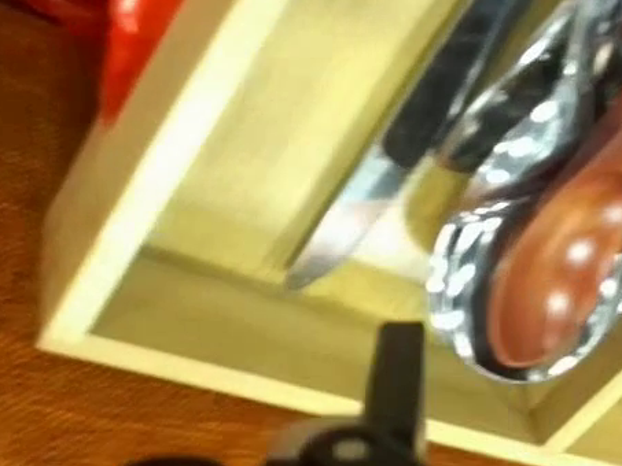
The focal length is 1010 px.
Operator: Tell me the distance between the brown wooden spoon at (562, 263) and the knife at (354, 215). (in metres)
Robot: 0.056 metres
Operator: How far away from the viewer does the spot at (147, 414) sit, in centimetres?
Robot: I'd say 26.8 centimetres.
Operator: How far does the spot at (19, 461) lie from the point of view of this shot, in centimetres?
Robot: Somewhere near 25.0 centimetres.
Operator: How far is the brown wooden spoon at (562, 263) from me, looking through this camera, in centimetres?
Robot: Estimated at 24.7 centimetres.
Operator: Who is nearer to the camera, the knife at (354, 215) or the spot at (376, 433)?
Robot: The spot at (376, 433), it seems.
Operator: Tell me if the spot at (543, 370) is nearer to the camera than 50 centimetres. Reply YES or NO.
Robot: YES
